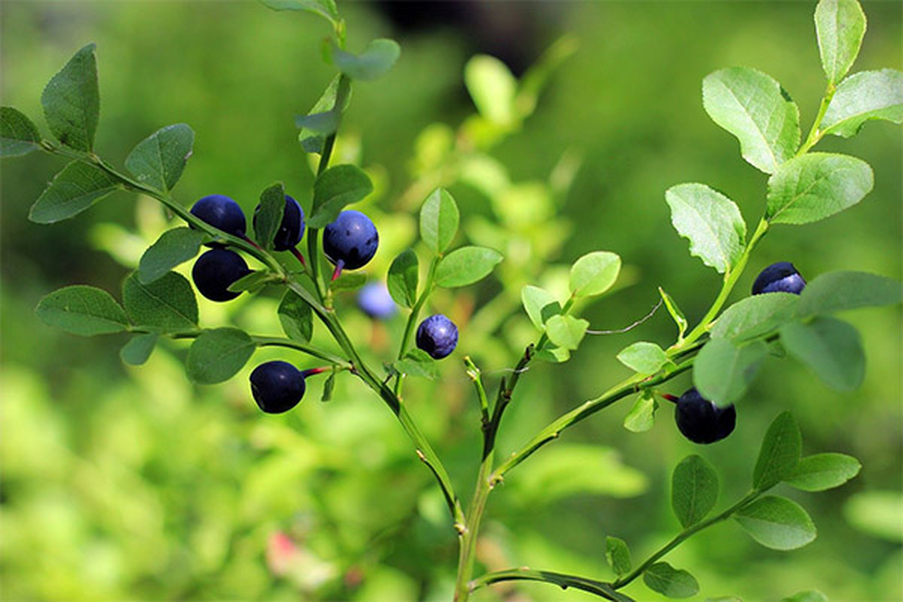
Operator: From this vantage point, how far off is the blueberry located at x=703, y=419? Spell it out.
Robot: Nineteen centimetres
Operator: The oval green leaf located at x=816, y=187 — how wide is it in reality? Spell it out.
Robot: One centimetre
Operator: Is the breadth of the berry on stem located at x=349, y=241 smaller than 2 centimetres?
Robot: Yes
